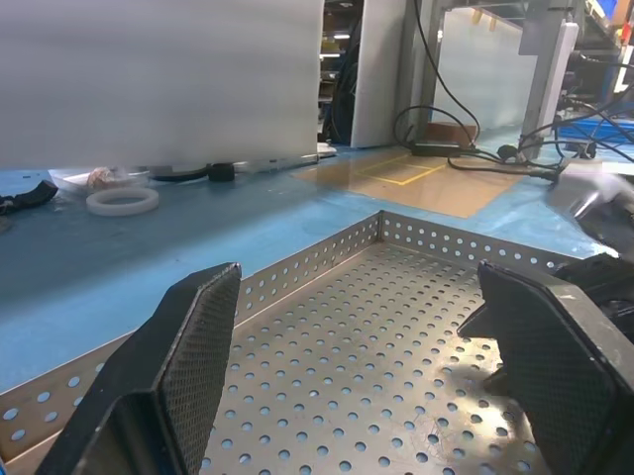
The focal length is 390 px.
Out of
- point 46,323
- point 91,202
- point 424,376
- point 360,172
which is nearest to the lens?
point 424,376

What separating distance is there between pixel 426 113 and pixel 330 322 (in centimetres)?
91.7

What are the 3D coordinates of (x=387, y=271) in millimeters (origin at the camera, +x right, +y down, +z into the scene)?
(72, 39, 414)

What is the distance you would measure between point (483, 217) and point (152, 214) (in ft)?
1.593

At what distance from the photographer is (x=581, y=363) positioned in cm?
6.6

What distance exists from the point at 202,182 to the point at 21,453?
0.549 m

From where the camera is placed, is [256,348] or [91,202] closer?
[256,348]

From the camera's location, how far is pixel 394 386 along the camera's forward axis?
263mm

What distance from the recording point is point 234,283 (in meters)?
0.101

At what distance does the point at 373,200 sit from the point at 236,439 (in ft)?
1.553

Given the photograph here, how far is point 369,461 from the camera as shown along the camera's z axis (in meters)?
0.212

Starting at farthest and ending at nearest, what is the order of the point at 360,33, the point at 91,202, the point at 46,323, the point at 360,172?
the point at 360,33 > the point at 360,172 > the point at 91,202 > the point at 46,323

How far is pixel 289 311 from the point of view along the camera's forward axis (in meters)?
0.343

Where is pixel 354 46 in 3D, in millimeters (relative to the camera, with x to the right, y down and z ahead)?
(87, -479, 986)

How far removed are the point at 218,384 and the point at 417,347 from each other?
0.243 m

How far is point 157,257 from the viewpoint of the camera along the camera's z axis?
0.431 meters

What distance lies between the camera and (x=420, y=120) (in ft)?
3.570

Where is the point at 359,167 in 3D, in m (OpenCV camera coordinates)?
(0.085, -0.145, 0.845)

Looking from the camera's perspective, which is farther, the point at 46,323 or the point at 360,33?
the point at 360,33

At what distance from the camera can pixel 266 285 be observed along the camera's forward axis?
34.4 centimetres

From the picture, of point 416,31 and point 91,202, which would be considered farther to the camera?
point 416,31

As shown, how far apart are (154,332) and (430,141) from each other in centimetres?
106.5

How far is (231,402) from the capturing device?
24.9cm
